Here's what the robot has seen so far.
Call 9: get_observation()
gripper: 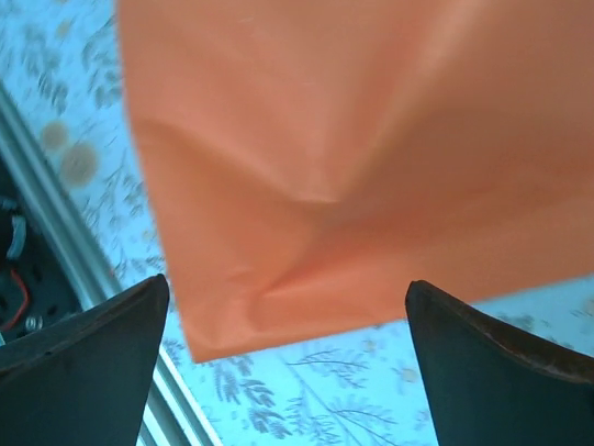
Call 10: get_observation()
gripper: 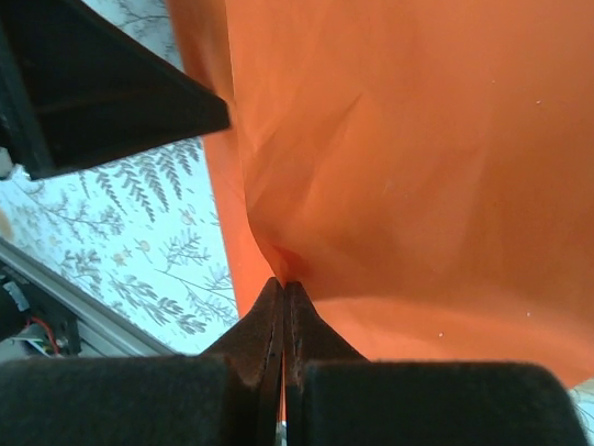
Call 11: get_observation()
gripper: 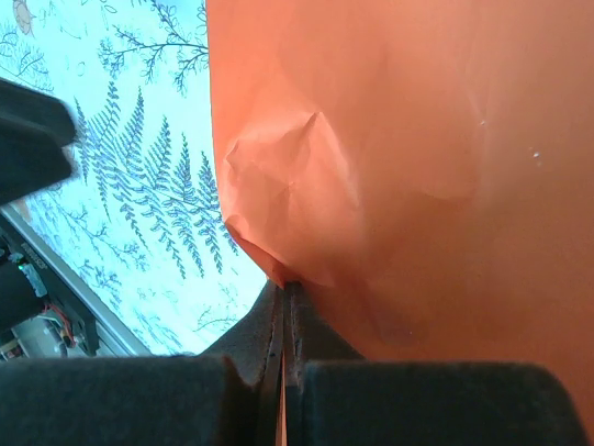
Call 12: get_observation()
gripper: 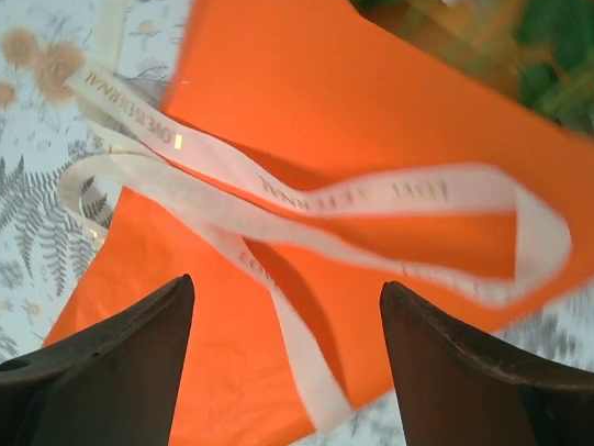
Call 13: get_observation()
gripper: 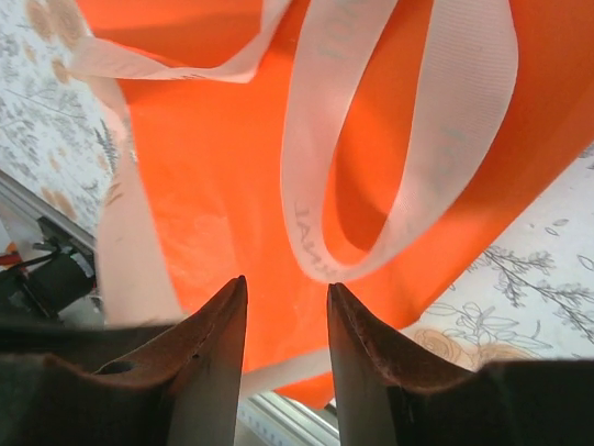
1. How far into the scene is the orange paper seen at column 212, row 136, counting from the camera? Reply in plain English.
The distance between the lens and the orange paper seen at column 212, row 136 is 24.4 cm.
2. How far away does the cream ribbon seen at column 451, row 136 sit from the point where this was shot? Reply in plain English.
The cream ribbon seen at column 451, row 136 is at a depth of 16.3 cm.
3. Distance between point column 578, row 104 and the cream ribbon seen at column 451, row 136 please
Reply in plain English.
In the real scene, point column 578, row 104 and the cream ribbon seen at column 451, row 136 are separated by 4.0 cm, point to point.
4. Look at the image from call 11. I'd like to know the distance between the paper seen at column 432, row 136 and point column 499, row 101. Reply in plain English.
Straight-line distance, the paper seen at column 432, row 136 to point column 499, row 101: 1.6 cm.
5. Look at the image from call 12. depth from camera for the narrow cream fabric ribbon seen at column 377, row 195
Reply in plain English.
The depth of the narrow cream fabric ribbon seen at column 377, row 195 is 25.0 cm.
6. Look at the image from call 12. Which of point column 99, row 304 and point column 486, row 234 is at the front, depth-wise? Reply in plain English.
Checking point column 99, row 304 against point column 486, row 234, the one with less depth is point column 486, row 234.
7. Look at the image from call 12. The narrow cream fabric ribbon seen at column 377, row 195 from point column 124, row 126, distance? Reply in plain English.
In the real scene, the narrow cream fabric ribbon seen at column 377, row 195 and point column 124, row 126 are separated by 18.8 cm, point to point.
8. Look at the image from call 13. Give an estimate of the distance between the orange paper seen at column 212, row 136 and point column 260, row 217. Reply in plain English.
The orange paper seen at column 212, row 136 and point column 260, row 217 sit about 5.4 cm from each other.
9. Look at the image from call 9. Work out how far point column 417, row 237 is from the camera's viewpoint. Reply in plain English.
From where the picture was taken, point column 417, row 237 is about 27.9 cm away.
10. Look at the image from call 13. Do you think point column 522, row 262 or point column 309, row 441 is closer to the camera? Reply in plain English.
Between point column 522, row 262 and point column 309, row 441, the lens is nearest to point column 522, row 262.
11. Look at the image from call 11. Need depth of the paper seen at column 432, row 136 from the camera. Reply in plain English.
From where the picture was taken, the paper seen at column 432, row 136 is about 10.2 cm away.
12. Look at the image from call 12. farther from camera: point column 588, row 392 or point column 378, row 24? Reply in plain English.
From the camera's viewpoint, the farther of point column 588, row 392 and point column 378, row 24 is point column 378, row 24.
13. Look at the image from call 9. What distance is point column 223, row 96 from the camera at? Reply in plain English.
Measured from the camera, point column 223, row 96 is 23.6 cm away.
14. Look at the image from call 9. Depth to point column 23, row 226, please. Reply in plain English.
Point column 23, row 226 has a depth from the camera of 36.4 cm.
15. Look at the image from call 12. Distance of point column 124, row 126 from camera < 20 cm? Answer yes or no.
no
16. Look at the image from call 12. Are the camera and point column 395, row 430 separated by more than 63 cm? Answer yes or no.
no
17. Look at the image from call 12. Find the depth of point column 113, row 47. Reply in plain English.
From the look of it, point column 113, row 47 is 31.7 cm from the camera.
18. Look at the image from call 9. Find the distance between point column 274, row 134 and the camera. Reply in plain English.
From the look of it, point column 274, row 134 is 23.5 cm from the camera.
